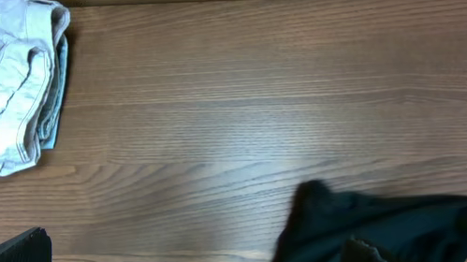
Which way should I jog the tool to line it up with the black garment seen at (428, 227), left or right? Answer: right
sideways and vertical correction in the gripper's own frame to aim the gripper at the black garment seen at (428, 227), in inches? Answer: 11.7 to the right / 7.9 down
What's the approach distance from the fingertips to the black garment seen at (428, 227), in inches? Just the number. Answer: 8.9
